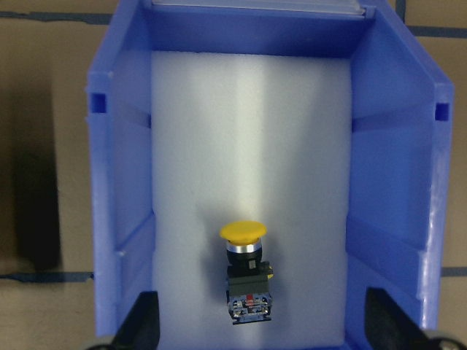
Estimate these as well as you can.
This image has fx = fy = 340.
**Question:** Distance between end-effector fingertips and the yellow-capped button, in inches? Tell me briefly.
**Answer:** The fingertips are 4.8 inches from the yellow-capped button.

